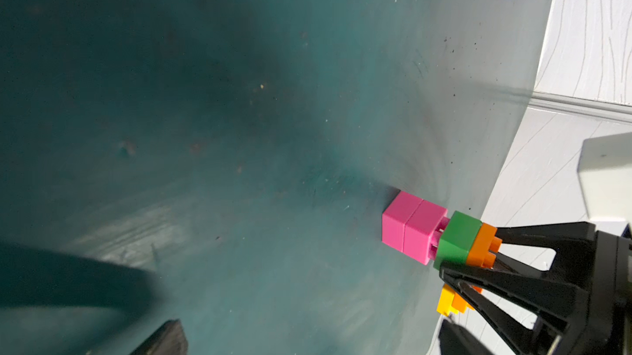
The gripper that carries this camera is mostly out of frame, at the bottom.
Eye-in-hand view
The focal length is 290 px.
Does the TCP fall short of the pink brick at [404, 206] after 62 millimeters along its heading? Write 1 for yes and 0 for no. 1
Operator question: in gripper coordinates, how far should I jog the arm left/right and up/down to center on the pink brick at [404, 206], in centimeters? right 6.6 centimeters; down 3.1 centimeters
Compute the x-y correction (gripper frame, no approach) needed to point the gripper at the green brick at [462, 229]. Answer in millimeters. right 104 millimeters; down 39 millimeters
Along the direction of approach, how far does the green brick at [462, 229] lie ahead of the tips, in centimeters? about 10.5 centimeters
